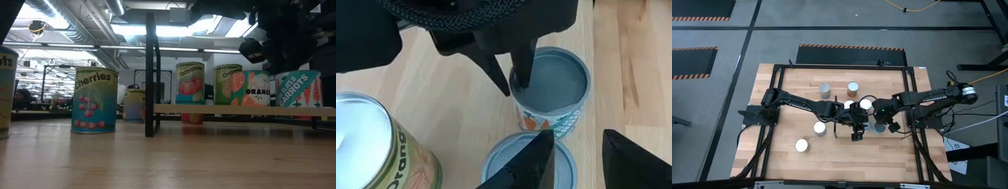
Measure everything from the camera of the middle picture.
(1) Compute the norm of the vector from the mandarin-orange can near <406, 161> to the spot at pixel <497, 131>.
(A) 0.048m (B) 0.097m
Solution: B
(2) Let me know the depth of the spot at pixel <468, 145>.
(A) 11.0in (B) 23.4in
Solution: A
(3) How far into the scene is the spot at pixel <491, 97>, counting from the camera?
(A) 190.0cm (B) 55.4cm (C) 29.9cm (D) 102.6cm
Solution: C
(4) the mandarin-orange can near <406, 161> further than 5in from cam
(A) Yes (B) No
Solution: A
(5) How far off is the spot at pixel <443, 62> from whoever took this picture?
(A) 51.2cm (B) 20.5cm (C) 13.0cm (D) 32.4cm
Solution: D
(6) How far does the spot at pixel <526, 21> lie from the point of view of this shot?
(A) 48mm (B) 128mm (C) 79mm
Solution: B
